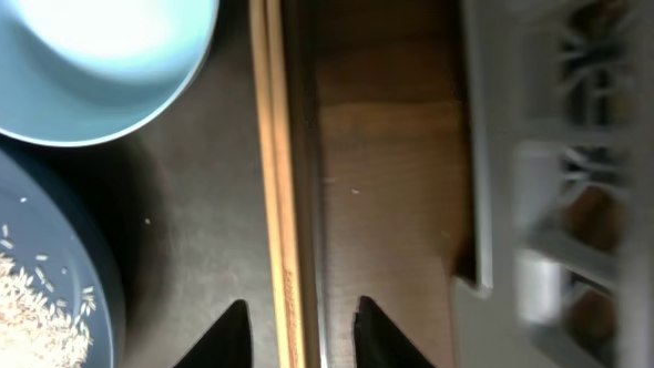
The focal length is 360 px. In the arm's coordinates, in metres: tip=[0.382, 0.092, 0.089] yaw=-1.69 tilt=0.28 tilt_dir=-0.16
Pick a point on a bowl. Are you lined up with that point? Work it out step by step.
Bowl: pixel (69, 68)
Where the gripper would land: (294, 238)
Offset right in the picture ≈ -0.107 m
Offset up in the picture ≈ 0.084 m
Picture right, in the arm's axes = (cos(yaw), sin(yaw)) = (cos(-1.69), sin(-1.69)) = (-0.119, -0.993)
Picture up, in the arm's axes = (-sin(yaw), cos(yaw)) = (0.993, -0.119)
Move = offset right × picture right + offset up × picture up = -0.107 × (-0.119, -0.993) + 0.084 × (0.993, -0.119) = (0.096, 0.096) m
Goal = tip + move = (0.382, 0.092) + (0.096, 0.096) = (0.478, 0.188) m
Length of the move = √(0.096² + 0.096²) = 0.136 m
Lined up (within 0.02 m)? 0.136 ≥ 0.02, so no
